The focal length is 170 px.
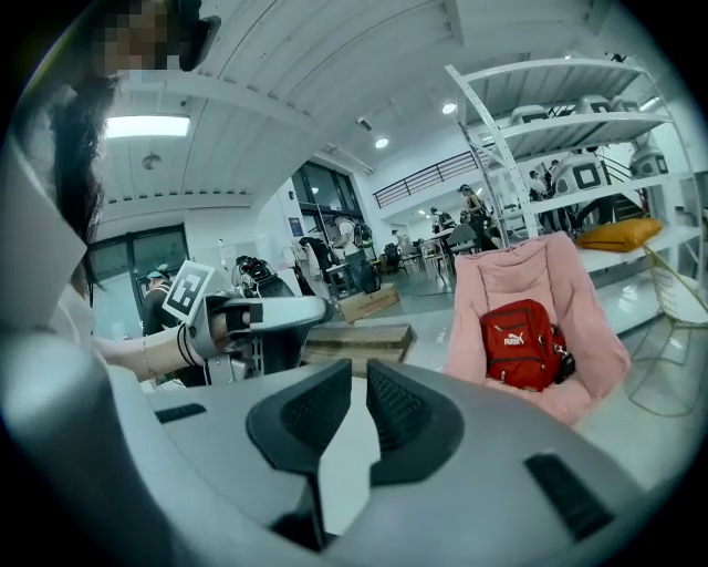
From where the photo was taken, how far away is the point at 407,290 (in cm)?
282.1

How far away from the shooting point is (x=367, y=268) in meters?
2.372

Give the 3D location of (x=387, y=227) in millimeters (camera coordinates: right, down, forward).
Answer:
(1169, -2080, 6359)

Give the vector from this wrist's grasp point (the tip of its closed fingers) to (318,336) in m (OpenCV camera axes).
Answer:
(-0.553, 0.728, 2.133)

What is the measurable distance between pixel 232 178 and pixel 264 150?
75.7cm

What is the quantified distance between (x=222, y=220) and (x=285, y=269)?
1.351m

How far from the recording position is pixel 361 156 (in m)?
5.492

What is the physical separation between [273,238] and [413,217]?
16.904ft

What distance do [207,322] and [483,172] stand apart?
171.6 cm

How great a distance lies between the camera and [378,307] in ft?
7.492

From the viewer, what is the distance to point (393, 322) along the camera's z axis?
1.916m

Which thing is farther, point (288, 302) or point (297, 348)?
point (297, 348)

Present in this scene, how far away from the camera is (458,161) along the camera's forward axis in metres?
4.593

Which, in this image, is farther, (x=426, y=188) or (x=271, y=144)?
(x=426, y=188)

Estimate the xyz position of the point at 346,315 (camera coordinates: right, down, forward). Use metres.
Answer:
(-0.151, 0.468, 2.216)

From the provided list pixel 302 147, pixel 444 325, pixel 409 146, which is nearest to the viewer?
pixel 444 325

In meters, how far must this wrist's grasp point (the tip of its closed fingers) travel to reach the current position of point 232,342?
0.137

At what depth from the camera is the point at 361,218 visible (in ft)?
20.413

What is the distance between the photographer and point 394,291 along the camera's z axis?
91.45 inches

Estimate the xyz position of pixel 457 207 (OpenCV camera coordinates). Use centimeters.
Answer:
(354.8, -259.8, 518.5)

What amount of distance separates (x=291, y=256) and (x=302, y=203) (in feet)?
6.451

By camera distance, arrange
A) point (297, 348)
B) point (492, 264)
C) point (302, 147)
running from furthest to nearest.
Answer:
point (302, 147), point (492, 264), point (297, 348)

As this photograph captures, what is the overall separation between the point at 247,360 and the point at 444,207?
678.3cm

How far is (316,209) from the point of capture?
447.3cm

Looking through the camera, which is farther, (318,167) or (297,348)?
(318,167)

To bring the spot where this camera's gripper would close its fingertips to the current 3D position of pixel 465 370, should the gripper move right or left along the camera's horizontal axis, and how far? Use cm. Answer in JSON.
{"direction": "right", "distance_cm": 38.2}

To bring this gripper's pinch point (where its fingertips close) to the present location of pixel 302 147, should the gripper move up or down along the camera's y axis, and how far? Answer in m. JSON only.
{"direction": "up", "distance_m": 1.812}
